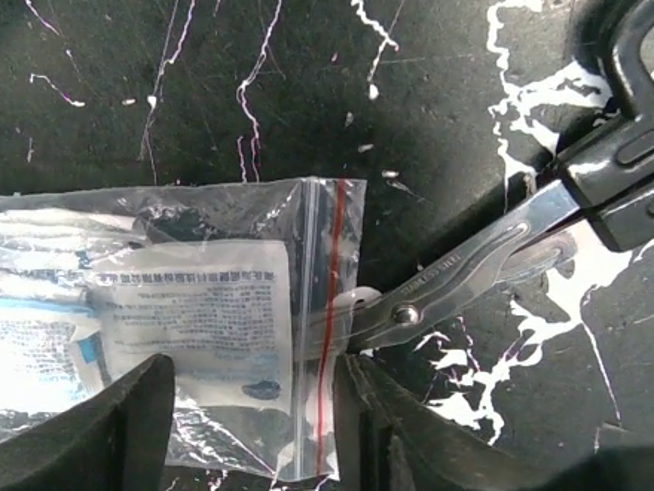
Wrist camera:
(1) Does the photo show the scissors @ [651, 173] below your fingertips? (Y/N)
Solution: N
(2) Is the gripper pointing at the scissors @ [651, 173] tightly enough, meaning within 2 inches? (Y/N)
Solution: N
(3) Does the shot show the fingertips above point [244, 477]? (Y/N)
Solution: Y
